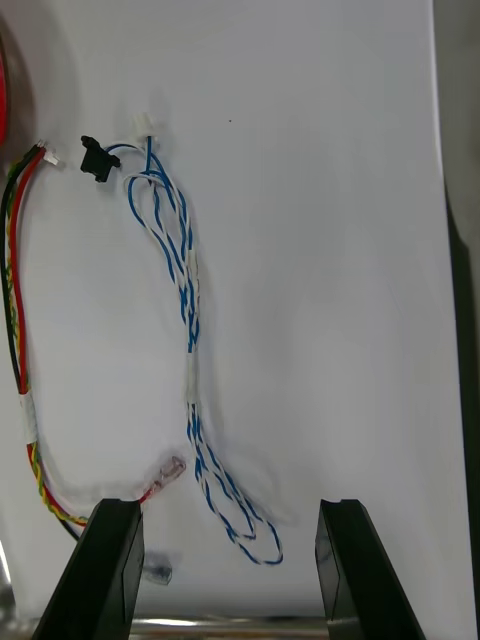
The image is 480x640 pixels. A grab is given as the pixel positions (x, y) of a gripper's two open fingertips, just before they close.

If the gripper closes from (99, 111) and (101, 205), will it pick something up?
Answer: Yes

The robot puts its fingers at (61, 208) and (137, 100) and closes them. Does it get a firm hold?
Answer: Yes

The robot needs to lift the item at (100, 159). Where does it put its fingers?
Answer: [[72, 191], [129, 126]]

